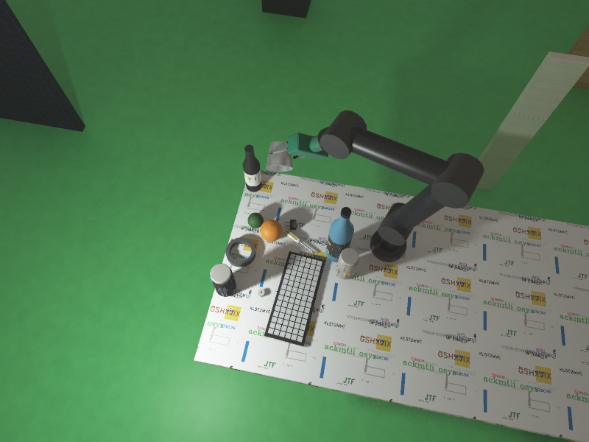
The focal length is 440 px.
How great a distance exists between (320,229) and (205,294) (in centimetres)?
99.9

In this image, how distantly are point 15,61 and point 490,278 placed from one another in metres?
2.536

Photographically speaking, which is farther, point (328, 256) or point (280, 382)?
point (280, 382)

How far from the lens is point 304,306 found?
142.7cm

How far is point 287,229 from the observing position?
154.9 cm

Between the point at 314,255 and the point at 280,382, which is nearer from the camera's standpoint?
the point at 314,255

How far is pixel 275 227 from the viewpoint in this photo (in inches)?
58.95

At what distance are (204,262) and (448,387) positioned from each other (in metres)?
1.466

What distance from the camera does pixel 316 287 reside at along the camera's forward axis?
145.7 centimetres

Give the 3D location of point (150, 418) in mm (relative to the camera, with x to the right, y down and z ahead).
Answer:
(-673, 921, 2037)

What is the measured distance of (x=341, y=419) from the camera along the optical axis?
6.701 feet

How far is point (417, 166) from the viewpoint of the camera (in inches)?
43.05

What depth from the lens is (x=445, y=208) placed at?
161.9 cm

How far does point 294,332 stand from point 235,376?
2.923ft

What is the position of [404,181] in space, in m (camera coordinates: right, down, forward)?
(0.670, -0.240, 2.653)

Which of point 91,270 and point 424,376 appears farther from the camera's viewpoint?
point 91,270

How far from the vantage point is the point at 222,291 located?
1.396 m
